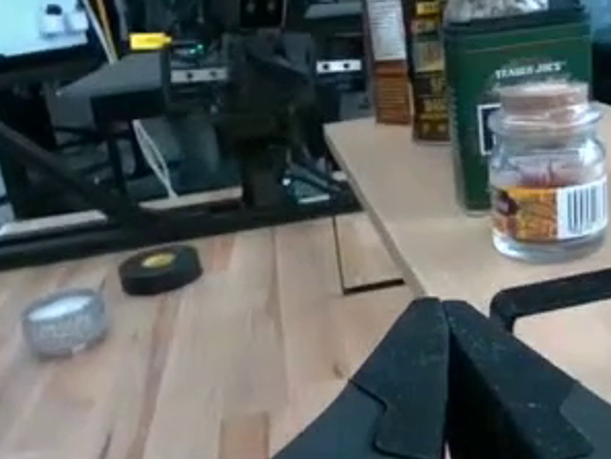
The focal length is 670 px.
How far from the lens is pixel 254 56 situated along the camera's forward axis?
1.812 feet

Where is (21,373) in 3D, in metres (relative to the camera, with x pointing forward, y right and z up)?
(0.528, -0.211, -0.108)

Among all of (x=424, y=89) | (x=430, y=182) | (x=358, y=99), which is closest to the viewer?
(x=430, y=182)

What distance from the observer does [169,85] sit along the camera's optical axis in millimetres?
561

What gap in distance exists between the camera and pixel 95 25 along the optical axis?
323.0cm

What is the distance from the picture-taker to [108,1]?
3.266 m

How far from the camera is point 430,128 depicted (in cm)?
40.3

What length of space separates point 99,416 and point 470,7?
1.134ft

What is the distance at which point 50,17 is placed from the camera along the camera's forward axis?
10.216 feet

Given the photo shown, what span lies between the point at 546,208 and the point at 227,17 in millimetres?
437

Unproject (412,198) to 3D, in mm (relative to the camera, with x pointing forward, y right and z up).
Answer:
(315, 52, 15)

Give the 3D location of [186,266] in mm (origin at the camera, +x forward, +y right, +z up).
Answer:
(644, -109, -34)

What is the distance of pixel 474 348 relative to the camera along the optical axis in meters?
0.083

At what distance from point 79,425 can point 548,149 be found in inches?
14.17

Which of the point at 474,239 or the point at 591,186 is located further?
the point at 474,239

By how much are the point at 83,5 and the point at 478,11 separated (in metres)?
3.314

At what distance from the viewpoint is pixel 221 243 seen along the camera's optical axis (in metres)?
0.740

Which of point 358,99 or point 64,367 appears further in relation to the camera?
point 358,99

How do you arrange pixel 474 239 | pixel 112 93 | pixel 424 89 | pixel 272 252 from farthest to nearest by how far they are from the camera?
pixel 112 93, pixel 272 252, pixel 424 89, pixel 474 239

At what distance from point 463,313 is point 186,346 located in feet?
1.475

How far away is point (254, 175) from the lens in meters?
0.756

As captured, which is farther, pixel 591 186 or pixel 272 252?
pixel 272 252

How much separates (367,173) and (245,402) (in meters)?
0.176
